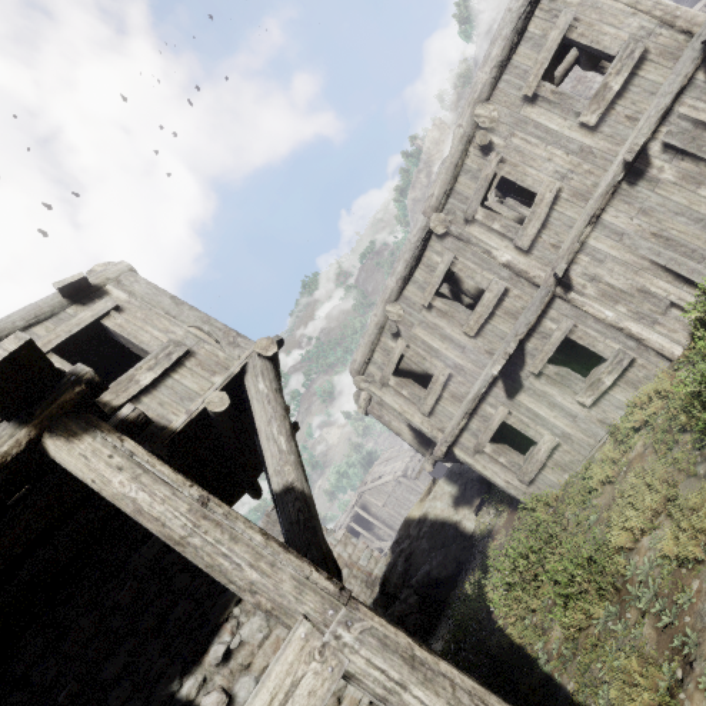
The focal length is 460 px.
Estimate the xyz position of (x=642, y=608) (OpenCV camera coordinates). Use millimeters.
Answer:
(3389, 2973, 5149)

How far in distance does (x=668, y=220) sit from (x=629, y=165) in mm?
1166

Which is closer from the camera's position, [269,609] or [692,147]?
[269,609]

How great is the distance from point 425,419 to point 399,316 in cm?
262

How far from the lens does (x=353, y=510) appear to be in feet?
161

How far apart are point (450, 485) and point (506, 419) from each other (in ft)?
24.7

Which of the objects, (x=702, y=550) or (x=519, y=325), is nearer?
(x=702, y=550)

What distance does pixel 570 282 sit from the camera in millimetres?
8379

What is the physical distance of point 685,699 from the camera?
3909mm

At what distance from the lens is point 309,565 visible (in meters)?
3.43

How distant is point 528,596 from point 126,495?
7.27 metres

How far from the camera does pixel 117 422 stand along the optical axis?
4743 mm

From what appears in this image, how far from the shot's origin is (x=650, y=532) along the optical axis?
575cm

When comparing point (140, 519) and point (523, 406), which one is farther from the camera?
point (523, 406)

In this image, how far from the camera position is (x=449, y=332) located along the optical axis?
1002cm

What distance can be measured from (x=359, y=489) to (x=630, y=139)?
47551 mm

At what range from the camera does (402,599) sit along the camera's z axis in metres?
14.5

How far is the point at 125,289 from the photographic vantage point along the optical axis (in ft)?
23.7

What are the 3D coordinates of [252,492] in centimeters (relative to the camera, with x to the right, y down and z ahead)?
(-213, 301, 1029)

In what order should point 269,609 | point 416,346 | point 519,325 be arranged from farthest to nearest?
point 416,346 > point 519,325 > point 269,609

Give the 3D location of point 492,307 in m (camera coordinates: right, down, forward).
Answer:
(2.93, -0.95, 9.26)

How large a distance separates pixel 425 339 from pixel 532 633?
586 cm

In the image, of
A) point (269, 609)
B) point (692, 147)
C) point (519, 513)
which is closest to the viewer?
point (269, 609)
